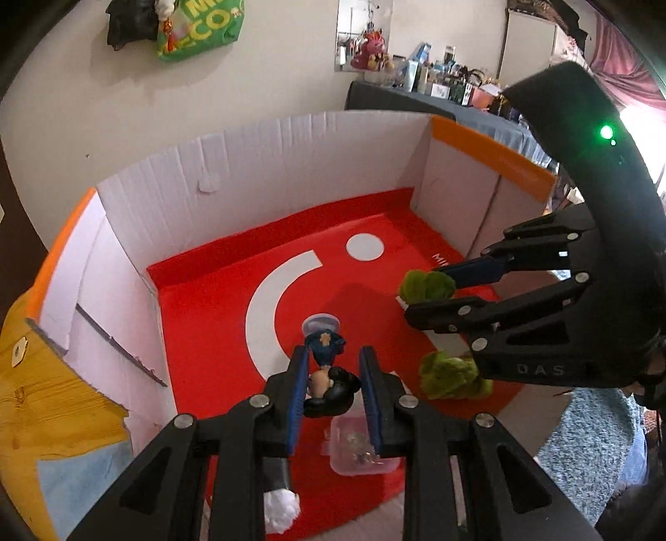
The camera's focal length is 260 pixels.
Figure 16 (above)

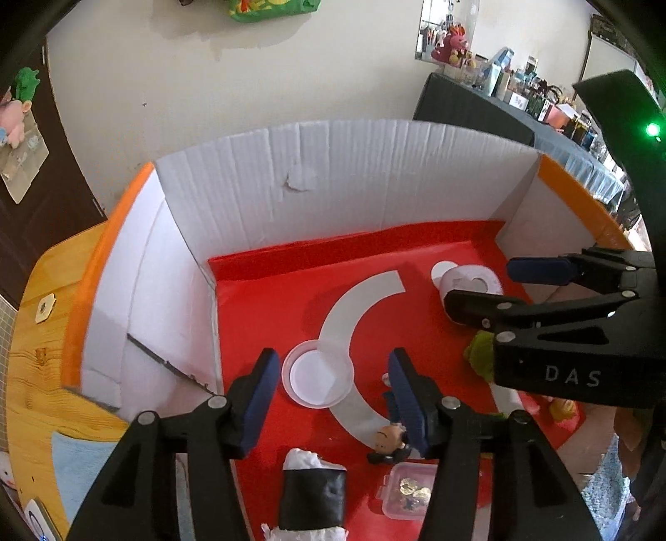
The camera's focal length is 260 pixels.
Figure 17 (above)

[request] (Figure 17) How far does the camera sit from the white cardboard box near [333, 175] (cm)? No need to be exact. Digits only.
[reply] 14
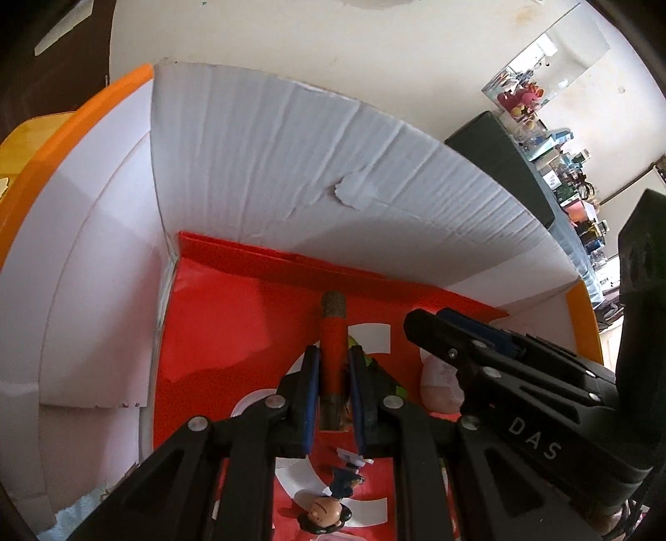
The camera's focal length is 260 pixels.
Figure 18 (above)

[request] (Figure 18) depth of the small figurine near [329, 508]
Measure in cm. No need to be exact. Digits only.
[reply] 9
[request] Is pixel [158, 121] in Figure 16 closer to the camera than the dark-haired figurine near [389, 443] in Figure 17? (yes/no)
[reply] No
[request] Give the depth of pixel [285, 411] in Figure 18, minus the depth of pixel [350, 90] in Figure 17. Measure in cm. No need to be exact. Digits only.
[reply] -80
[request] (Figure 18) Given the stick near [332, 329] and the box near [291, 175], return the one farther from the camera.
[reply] stick
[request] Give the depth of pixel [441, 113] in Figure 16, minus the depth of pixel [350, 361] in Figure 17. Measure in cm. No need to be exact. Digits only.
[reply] 47
